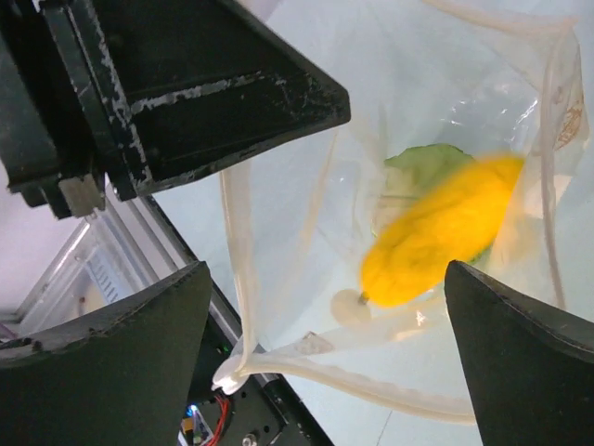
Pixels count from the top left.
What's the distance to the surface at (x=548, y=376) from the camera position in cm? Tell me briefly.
In camera coordinates, the surface at (x=548, y=376) has a depth of 7.6cm.
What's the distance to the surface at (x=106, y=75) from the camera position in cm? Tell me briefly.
Looking through the camera, the surface at (x=106, y=75) is about 10.1cm away.
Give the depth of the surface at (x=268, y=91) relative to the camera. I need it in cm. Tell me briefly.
In this image, the depth of the surface at (x=268, y=91) is roughly 13.3cm.
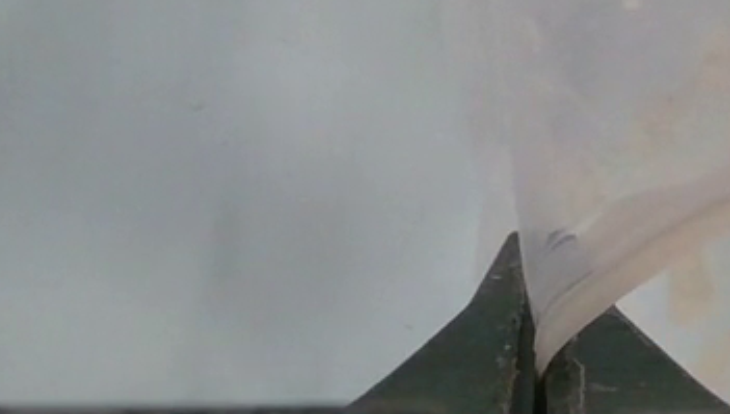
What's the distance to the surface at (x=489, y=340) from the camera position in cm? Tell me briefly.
In camera coordinates, the surface at (x=489, y=340) has a depth of 10.0cm.
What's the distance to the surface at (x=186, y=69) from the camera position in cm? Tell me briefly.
Looking through the camera, the surface at (x=186, y=69) is about 42.3cm away.
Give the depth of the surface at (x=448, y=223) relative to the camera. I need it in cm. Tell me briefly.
In this image, the depth of the surface at (x=448, y=223) is roughly 38.8cm.
